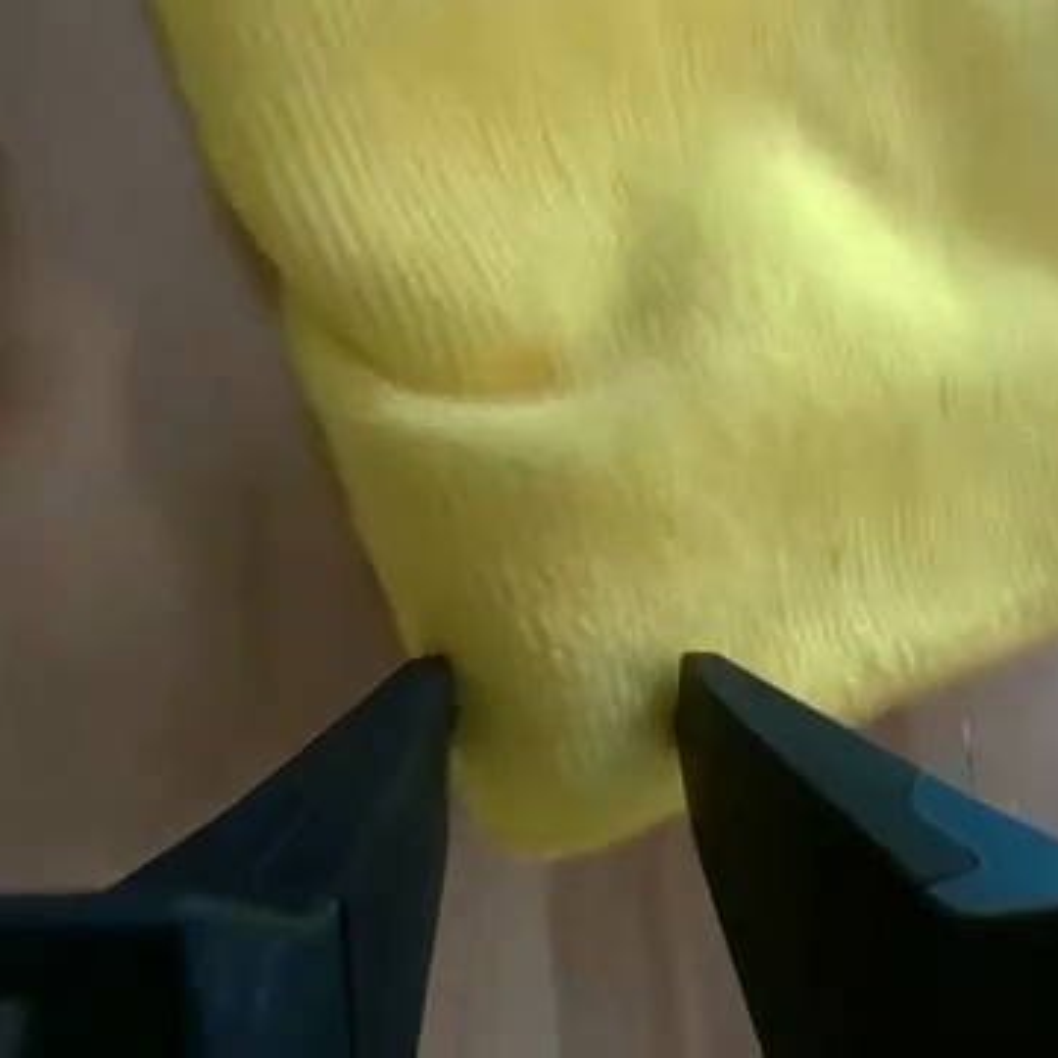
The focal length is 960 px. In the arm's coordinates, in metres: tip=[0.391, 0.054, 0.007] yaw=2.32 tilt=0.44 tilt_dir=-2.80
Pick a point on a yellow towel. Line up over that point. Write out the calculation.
Yellow towel: pixel (830, 371)
Where the gripper would land: (568, 695)
Error right in the image ≈ 0.034 m
Error up in the image ≈ 0.039 m
Image right, in the arm's axes = (cos(yaw), sin(yaw)) = (cos(2.32), sin(2.32)) = (-0.681, 0.732)
Image up, in the arm's axes = (-sin(yaw), cos(yaw)) = (-0.732, -0.681)
Move = error right × image right + error up × image up = 0.034 × (-0.681, 0.732) + 0.039 × (-0.732, -0.681) = (-0.052, -0.002) m
Goal = tip + move = (0.391, 0.054) + (-0.052, -0.002) = (0.339, 0.052) m
Length of the move = √((-0.052)² + (-0.002)²) = 0.052 m
Lined up before the move (within 0.02 m)? 0.052 ≥ 0.02, so no
